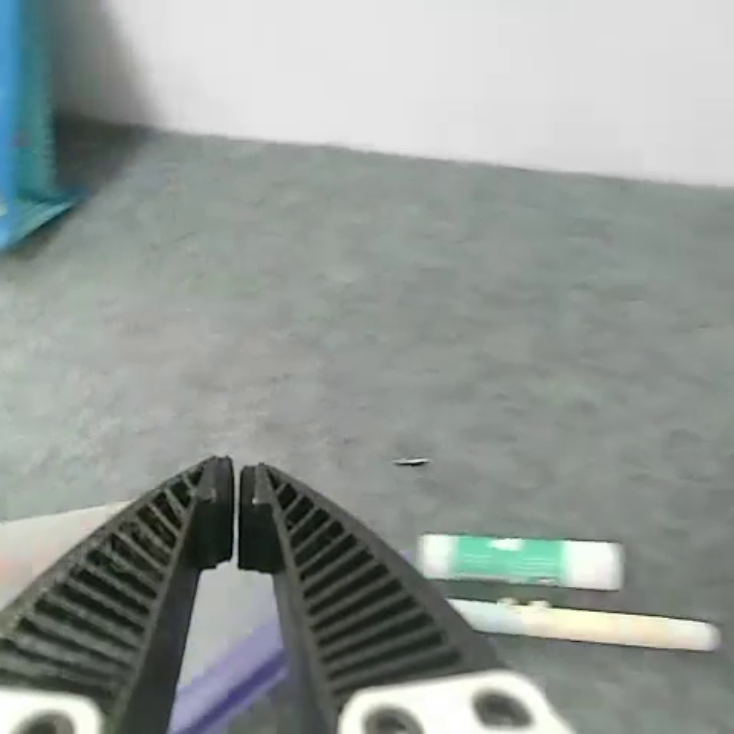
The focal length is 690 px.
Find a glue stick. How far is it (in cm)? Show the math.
Position in the image: (574, 565)
Opposite edges: (519, 582), (521, 538)
Apparent size = √((521 − 519)² + (582 − 538)²) = 44 px
Real size ≈ 2.0 cm
Depth = focal length × real size / apparent size = 690 × 2.0 / 44 = 31.4 cm
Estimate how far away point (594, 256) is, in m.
0.398
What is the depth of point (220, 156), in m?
0.567
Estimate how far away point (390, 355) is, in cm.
40.6
